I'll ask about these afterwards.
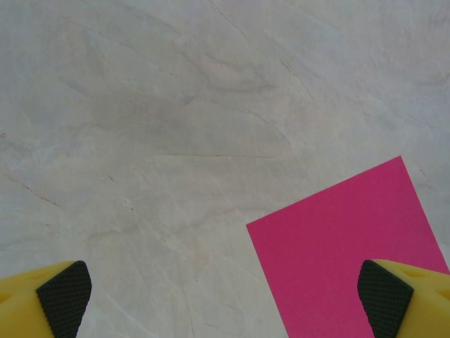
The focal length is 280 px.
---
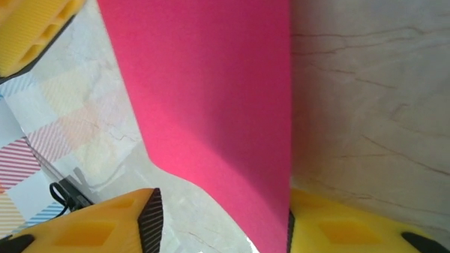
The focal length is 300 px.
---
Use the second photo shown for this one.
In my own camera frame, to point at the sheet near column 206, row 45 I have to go up.
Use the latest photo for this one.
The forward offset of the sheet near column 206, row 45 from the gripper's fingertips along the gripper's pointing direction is 0.7 inches.
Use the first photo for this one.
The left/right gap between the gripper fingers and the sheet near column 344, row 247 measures 4.5 inches right.
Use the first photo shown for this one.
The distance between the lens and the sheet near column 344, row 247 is 9.9 inches.
